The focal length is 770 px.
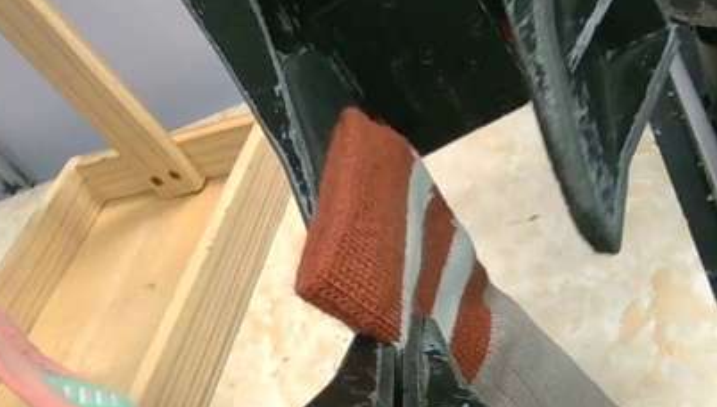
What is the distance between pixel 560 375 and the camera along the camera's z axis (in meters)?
0.190

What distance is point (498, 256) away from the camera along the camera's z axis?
473 millimetres

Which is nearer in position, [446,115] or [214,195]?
[446,115]

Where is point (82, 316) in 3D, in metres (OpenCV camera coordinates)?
(-0.220, 0.091, 0.627)

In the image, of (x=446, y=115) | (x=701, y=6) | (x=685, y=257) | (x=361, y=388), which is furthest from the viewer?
(x=685, y=257)

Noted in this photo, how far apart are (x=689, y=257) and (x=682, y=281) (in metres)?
0.016

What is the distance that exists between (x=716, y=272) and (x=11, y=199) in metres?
0.746

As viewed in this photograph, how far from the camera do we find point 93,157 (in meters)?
0.719

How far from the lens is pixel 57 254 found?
0.692 meters

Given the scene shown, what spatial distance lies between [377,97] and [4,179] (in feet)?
2.765

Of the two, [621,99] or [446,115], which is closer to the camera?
[621,99]

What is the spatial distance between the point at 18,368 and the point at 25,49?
1.134 feet

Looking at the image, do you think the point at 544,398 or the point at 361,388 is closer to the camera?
the point at 361,388

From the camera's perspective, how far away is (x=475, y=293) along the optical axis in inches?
6.74

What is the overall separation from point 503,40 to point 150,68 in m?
0.700

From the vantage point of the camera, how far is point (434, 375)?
0.110 metres

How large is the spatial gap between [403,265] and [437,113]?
77mm

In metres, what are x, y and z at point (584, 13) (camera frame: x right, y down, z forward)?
(0.048, -0.040, 0.163)

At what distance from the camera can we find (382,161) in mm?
153

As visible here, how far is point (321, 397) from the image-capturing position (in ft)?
0.337

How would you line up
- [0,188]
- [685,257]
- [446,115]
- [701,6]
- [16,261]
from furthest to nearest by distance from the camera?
1. [0,188]
2. [16,261]
3. [685,257]
4. [701,6]
5. [446,115]

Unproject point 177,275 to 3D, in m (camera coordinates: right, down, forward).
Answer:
(-0.140, 0.057, 0.608)

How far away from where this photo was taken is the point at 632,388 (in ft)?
1.209
